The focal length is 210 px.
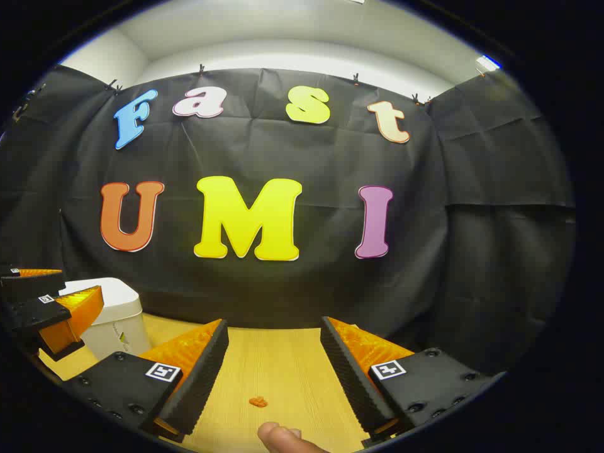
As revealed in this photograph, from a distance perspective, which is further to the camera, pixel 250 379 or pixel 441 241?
pixel 441 241

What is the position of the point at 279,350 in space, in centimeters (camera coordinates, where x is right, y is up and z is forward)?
(-6.4, -48.3, 57.1)

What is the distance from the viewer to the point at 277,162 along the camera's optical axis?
68.8 centimetres

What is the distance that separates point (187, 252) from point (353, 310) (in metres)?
0.704

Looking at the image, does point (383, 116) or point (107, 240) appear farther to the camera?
point (383, 116)

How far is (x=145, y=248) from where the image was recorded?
1.911 ft

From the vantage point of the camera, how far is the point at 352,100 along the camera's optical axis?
2.519ft

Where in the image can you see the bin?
(113, 318)

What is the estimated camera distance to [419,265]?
755mm

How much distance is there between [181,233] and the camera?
0.615 metres

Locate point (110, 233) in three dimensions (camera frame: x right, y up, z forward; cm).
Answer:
(-78.0, -2.1, 54.5)

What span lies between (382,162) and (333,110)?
1.107 ft

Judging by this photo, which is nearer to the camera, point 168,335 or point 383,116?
point 168,335

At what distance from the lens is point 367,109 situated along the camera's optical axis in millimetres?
760

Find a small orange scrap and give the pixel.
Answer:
(257, 401)

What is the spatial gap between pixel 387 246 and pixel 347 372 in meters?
0.727

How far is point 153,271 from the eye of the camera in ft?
1.924

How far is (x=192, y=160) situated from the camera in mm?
638

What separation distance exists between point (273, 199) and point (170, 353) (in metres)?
0.624
